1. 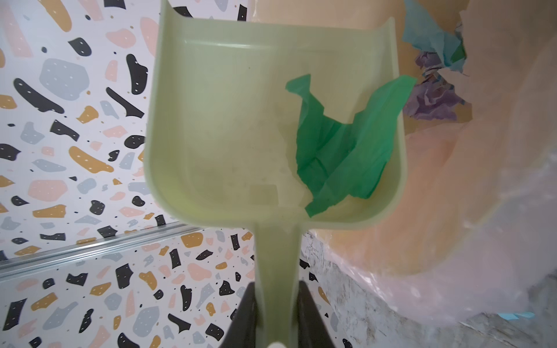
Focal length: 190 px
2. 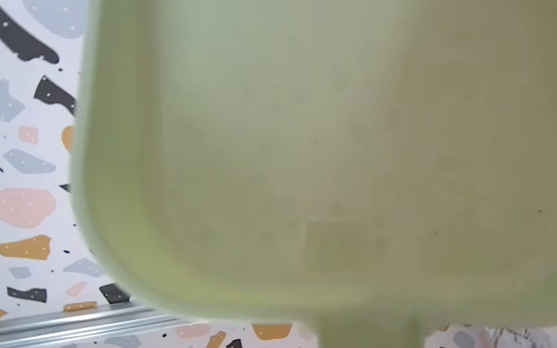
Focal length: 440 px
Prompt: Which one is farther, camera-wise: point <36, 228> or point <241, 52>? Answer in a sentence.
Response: Point <36, 228> is the more distant one.

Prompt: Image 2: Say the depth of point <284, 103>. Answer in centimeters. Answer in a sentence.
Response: It's 11.6 centimetres away.

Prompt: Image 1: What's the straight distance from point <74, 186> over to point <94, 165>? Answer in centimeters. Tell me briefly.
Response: Around 6.6 centimetres.

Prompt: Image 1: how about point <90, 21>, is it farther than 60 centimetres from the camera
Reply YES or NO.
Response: NO

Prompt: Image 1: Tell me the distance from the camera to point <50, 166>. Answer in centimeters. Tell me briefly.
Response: Looks like 36.8 centimetres.

